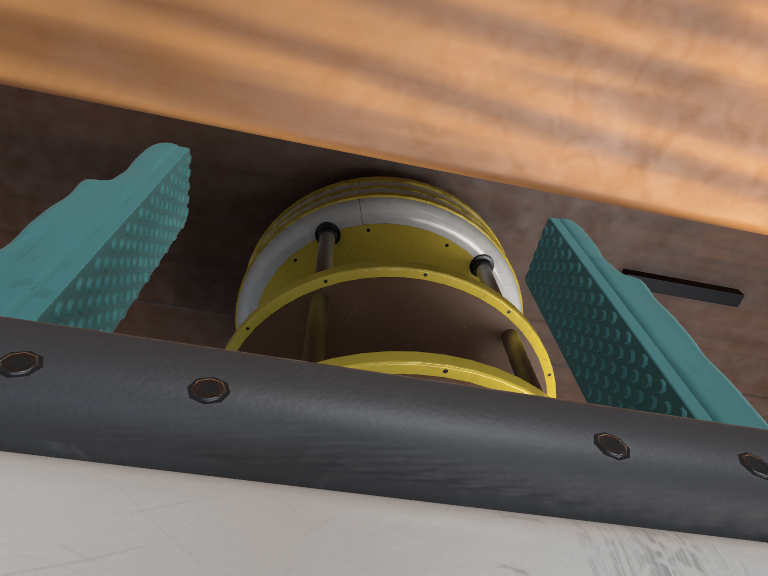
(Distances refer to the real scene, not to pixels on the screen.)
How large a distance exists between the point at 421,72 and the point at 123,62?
0.215 metres

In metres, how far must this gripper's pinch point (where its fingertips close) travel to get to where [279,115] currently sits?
0.290

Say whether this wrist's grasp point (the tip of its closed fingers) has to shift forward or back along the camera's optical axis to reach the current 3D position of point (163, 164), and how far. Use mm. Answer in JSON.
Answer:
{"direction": "back", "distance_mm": 29}

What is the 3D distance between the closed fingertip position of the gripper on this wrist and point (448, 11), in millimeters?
290

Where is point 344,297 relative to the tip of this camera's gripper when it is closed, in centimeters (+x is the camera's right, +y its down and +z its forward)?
(-5.4, 3.6, 68.4)

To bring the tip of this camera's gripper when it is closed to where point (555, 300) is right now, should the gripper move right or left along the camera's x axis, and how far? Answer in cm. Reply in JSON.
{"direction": "right", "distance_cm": 5.5}

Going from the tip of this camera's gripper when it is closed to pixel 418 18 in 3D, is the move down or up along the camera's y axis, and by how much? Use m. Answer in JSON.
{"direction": "up", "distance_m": 0.168}

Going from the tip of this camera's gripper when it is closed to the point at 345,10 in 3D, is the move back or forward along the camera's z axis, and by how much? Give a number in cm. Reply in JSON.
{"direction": "forward", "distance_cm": 22.4}

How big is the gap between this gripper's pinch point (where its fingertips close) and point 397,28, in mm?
283

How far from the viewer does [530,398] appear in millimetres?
80

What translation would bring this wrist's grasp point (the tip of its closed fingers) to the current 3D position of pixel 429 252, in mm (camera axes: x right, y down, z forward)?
(91, -45, 921)

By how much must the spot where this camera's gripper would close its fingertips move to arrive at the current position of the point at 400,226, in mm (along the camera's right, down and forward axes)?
(35, -91, 893)

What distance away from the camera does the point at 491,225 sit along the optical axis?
4.270ft

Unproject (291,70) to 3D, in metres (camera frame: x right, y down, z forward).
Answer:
(-0.068, -0.159, 0.427)

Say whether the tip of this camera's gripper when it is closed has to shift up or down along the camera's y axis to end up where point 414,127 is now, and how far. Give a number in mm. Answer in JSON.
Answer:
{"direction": "up", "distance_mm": 102}

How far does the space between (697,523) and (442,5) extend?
1.345ft

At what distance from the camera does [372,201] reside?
1070 mm

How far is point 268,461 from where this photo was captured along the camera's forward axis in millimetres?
60

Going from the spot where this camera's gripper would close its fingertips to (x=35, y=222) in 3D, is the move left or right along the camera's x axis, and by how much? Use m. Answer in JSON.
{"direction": "left", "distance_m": 0.063}
